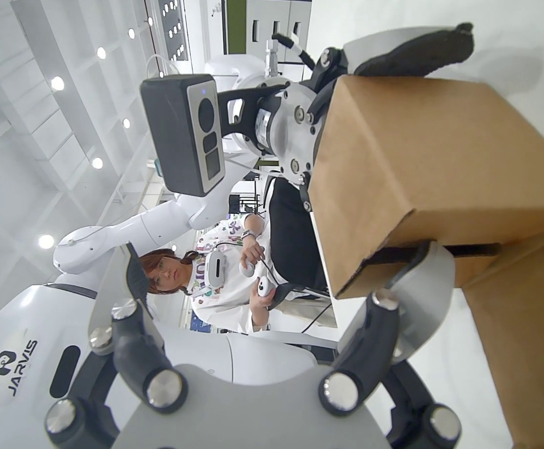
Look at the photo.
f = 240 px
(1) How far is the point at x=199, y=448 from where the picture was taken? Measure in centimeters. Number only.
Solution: 4.5
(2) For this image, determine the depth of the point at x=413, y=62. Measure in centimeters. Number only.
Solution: 10.4
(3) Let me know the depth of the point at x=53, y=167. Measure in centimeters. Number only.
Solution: 384.3
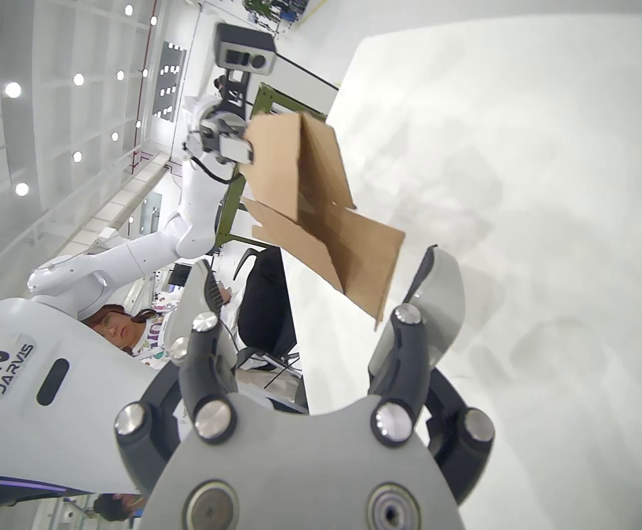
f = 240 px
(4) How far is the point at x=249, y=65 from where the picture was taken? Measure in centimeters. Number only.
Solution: 27.3
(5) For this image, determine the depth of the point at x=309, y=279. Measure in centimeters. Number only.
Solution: 54.4
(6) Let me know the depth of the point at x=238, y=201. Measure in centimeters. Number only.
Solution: 100.8
